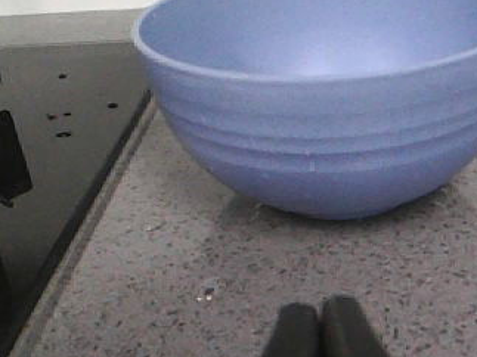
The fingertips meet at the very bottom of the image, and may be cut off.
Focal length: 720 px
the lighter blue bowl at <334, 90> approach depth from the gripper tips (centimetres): 10
